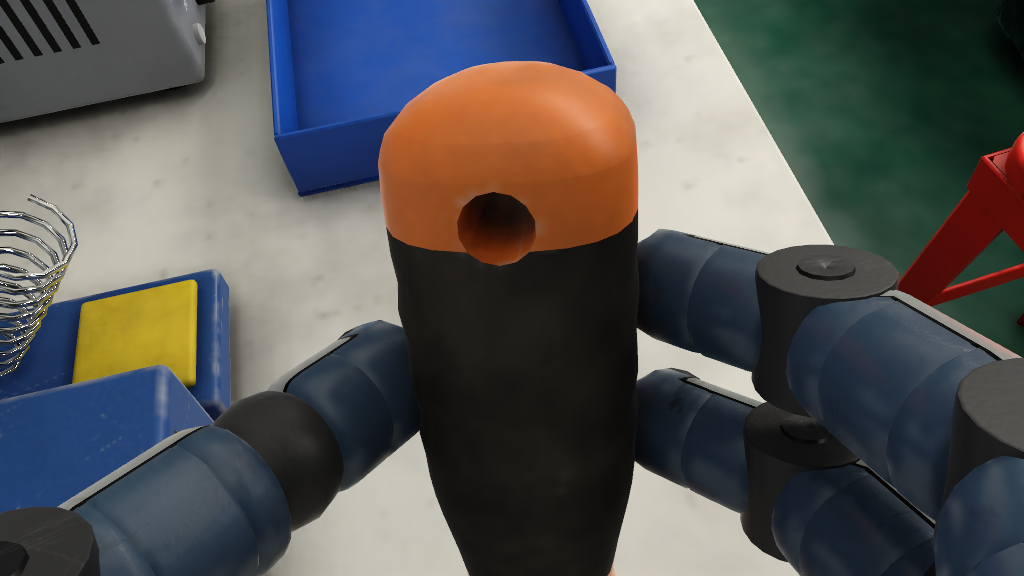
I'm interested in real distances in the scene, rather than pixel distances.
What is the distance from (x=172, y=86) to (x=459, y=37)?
19.7 centimetres

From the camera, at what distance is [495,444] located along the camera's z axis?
0.362 feet

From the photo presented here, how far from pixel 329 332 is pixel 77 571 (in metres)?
0.38

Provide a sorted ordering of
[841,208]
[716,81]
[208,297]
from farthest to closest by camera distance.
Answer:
[841,208]
[716,81]
[208,297]

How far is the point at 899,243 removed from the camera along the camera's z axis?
54.39 inches

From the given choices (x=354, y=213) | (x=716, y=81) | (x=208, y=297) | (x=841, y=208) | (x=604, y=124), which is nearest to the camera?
(x=604, y=124)

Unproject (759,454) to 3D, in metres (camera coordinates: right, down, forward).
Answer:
(0.032, 0.021, 0.107)

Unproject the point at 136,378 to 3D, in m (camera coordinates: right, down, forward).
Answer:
(-0.153, 0.037, 0.340)

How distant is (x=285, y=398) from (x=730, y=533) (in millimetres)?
307

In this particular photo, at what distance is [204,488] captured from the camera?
0.299 ft

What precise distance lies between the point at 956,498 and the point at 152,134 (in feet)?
1.88

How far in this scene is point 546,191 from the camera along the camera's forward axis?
0.301 feet

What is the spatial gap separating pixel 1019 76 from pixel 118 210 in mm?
1648

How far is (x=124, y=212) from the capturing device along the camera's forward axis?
1.694 feet

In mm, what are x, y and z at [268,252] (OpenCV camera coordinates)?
(-142, -21, 487)

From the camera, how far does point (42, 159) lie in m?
0.55

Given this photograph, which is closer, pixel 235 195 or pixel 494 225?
pixel 494 225

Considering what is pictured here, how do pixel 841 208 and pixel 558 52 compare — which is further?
pixel 841 208

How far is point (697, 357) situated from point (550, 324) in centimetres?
33.6

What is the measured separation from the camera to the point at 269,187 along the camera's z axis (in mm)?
518

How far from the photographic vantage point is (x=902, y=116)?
1.55m

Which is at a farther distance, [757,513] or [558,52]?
[558,52]

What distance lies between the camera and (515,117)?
92 millimetres
